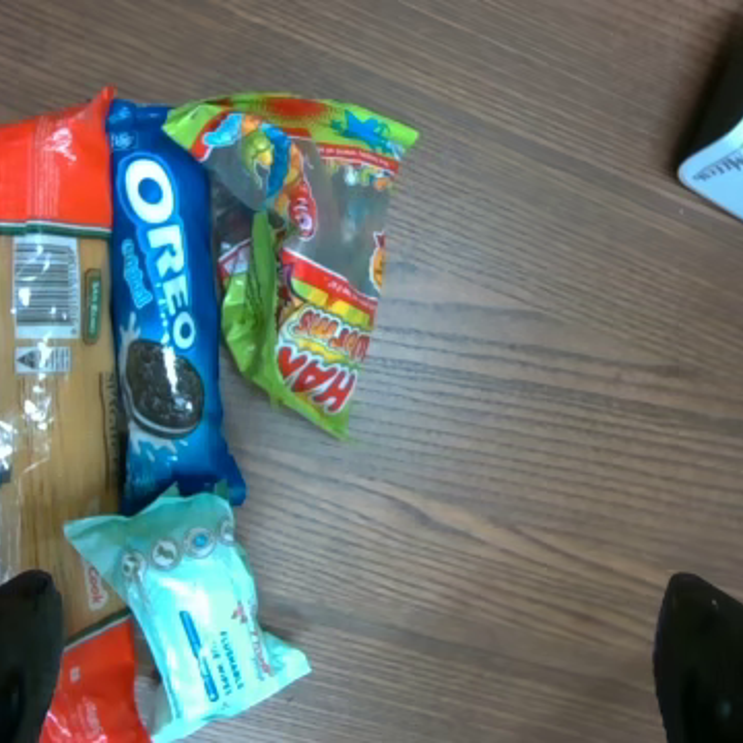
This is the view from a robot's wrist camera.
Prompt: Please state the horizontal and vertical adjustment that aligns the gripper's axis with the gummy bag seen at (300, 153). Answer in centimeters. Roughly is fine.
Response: Left by 2 centimeters and up by 3 centimeters.

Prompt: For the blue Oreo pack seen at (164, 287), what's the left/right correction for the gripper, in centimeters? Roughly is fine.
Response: Left by 8 centimeters.

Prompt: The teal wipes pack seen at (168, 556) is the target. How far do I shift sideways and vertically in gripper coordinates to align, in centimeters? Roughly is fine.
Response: Left by 8 centimeters and down by 13 centimeters.

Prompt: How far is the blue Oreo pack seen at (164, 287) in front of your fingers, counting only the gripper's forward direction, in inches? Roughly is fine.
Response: Approximately 9 inches.

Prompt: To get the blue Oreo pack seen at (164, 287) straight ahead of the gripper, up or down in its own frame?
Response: Down.

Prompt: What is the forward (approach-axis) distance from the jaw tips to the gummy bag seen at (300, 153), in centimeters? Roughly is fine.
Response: Approximately 23 centimeters.

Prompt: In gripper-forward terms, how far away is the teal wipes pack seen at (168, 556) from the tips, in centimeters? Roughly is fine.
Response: Approximately 16 centimeters.

